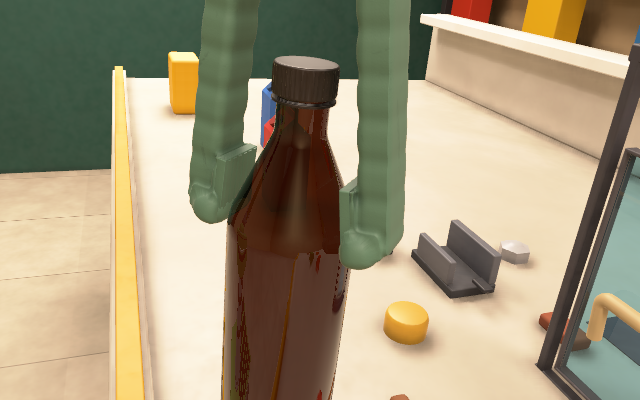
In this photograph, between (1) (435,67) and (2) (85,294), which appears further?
(1) (435,67)

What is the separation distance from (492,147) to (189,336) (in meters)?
1.249

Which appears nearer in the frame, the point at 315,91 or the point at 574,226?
the point at 315,91

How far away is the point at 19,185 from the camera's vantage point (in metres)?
3.312

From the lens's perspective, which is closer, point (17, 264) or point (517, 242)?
point (517, 242)

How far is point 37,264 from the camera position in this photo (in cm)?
254.3

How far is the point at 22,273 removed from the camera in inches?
97.11

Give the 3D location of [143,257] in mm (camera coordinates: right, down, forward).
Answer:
(-312, 102, 960)

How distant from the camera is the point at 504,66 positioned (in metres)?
2.064

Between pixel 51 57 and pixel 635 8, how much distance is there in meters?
3.247

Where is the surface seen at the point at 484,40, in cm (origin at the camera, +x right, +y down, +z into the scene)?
(61.0, -59.1, 201.1)

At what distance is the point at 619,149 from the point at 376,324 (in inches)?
16.39

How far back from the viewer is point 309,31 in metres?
3.713

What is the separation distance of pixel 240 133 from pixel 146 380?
455 millimetres

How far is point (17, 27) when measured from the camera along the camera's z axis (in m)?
3.148

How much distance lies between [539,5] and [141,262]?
8.969ft

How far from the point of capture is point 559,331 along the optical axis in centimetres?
74.1

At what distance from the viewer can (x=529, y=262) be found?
105.4 cm

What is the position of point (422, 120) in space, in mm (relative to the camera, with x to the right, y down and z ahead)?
(369, -286, 1951)

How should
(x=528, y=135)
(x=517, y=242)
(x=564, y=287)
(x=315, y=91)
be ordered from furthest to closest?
(x=528, y=135) > (x=517, y=242) > (x=564, y=287) > (x=315, y=91)

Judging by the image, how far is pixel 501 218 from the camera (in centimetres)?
123.2

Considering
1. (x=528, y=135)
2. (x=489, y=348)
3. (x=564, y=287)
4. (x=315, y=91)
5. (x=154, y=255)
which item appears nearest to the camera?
(x=315, y=91)

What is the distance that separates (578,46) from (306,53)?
228.8 cm
